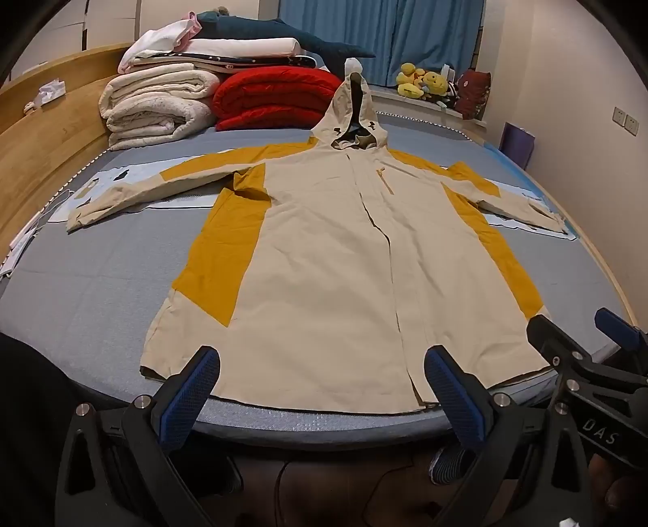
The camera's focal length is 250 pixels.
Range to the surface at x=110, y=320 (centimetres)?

The camera is 26.3cm from the surface at x=110, y=320.

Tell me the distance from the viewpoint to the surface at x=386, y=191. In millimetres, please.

That's 515mm.

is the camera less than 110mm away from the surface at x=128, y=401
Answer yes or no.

No

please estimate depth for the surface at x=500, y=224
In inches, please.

20.1in, roughly.

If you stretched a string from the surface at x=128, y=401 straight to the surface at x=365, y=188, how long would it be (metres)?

Around 0.561m, point to point.

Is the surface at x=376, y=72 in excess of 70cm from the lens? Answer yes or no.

Yes

